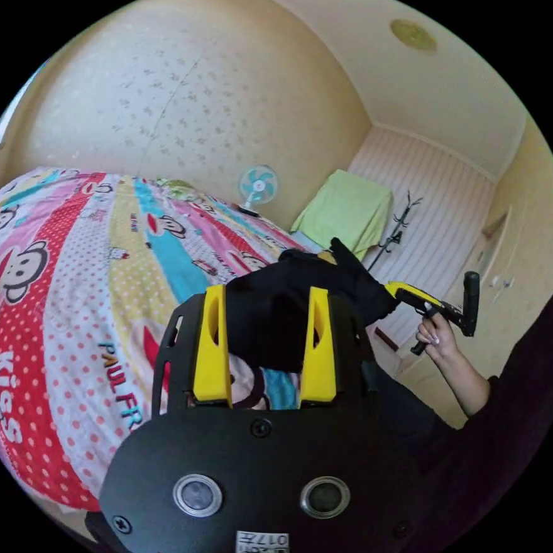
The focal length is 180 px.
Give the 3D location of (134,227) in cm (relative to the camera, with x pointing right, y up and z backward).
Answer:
(-44.9, 16.6, -44.3)

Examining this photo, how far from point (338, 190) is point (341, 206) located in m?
0.247

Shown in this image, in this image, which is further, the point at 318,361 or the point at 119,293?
the point at 119,293

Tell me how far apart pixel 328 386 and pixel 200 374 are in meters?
0.054

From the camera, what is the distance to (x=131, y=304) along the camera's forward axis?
224 millimetres

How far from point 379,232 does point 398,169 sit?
95.9 cm

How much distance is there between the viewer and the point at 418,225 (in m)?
1.771

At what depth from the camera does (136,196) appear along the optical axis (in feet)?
2.259

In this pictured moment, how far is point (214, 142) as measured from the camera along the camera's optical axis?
1234 millimetres

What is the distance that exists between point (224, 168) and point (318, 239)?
1.392 m

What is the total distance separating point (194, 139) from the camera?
1.125 metres

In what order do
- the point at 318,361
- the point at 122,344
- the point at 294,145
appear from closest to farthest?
the point at 318,361, the point at 122,344, the point at 294,145

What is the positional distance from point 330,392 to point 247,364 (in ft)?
0.708

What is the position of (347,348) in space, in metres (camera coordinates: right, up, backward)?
(0.034, -0.034, -0.076)

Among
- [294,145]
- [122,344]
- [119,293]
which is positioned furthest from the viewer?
[294,145]

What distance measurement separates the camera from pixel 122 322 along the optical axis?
19.0cm

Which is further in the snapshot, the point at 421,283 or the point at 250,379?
the point at 421,283

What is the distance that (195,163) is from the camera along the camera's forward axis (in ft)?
4.102

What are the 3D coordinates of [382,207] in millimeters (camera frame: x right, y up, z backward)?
(1296, 866, -1876)

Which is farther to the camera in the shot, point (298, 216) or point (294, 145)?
point (298, 216)

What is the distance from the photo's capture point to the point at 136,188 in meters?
0.789

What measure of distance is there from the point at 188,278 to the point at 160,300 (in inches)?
4.42

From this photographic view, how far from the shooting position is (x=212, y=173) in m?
1.395
